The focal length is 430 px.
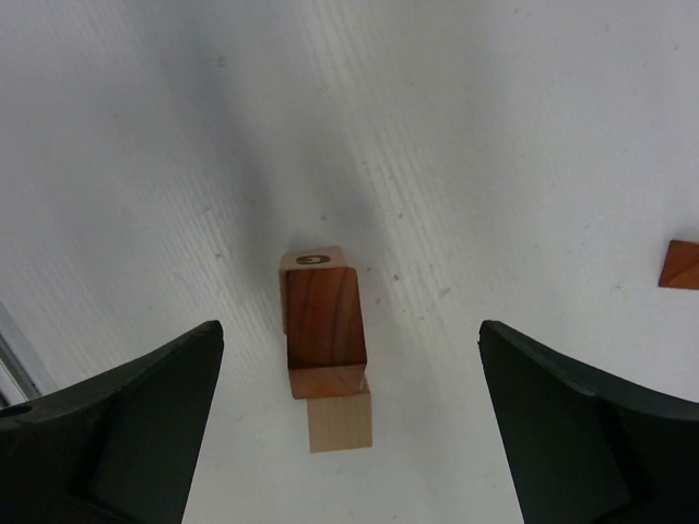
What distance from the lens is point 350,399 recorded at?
0.193 m

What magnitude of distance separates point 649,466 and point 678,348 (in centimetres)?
25.3

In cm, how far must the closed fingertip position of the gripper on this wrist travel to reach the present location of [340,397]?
5.9

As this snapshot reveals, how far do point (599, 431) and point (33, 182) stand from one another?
0.237m

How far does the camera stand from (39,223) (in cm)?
20.0

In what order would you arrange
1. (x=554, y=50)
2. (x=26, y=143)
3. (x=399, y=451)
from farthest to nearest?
(x=399, y=451), (x=554, y=50), (x=26, y=143)

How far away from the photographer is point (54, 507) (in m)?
0.067

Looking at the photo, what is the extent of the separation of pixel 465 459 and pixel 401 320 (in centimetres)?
10.1

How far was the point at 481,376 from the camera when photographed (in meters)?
0.249

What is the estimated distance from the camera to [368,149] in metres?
0.211

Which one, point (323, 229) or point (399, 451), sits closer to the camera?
point (323, 229)

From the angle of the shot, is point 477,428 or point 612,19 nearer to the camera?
point 612,19

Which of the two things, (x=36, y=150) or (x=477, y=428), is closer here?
(x=36, y=150)

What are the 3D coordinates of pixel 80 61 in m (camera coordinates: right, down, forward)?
(-0.123, -0.091, 0.187)

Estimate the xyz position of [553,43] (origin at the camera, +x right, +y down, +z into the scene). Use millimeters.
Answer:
(98, -114, 214)

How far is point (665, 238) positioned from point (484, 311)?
11.5 centimetres

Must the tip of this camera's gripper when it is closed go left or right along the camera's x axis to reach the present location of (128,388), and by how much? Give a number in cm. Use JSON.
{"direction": "left", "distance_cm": 4.6}

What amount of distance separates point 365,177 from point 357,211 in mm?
17

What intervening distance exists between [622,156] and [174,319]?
0.829ft

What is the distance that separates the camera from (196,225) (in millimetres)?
209

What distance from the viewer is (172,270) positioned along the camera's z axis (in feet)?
0.699

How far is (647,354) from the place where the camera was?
0.856ft

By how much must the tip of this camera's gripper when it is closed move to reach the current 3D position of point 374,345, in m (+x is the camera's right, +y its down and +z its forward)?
(0.010, 0.024, 0.087)

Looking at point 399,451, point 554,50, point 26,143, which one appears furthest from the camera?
point 399,451

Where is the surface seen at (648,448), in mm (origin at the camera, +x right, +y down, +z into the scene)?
(44, 27, 64)

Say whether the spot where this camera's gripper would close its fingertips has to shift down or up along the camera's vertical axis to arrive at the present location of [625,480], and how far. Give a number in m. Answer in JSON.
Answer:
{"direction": "down", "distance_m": 0.017}

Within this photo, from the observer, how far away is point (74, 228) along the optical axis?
0.203 metres
